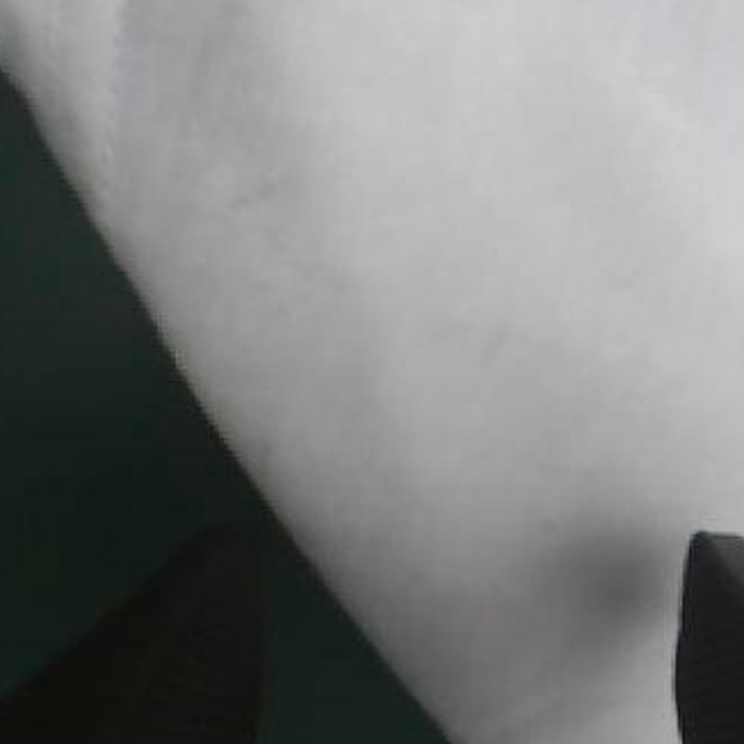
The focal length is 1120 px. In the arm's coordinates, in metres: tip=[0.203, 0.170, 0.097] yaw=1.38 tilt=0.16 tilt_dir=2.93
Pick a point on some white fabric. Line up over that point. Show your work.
White fabric: pixel (580, 190)
Where the gripper would land: (468, 554)
Gap right in the picture ≈ 0.012 m
Gap up in the picture ≈ 0.045 m
Picture right, in the arm's axes = (cos(yaw), sin(yaw)) = (cos(1.38), sin(1.38)) = (0.190, 0.982)
Picture up, in the arm's axes = (-sin(yaw), cos(yaw)) = (-0.982, 0.190)
Move = gap right * picture right + gap up * picture up = 0.012 * (0.190, 0.982) + 0.045 * (-0.982, 0.190) = (-0.042, 0.020) m
New position = tip + move = (0.203, 0.170) + (-0.042, 0.020) = (0.161, 0.190) m
Length of the move = sqrt((-0.042)^2 + 0.020^2) = 0.047 m
Lined up to begin with (within 0.02 m)? 0.047 >= 0.02, so no
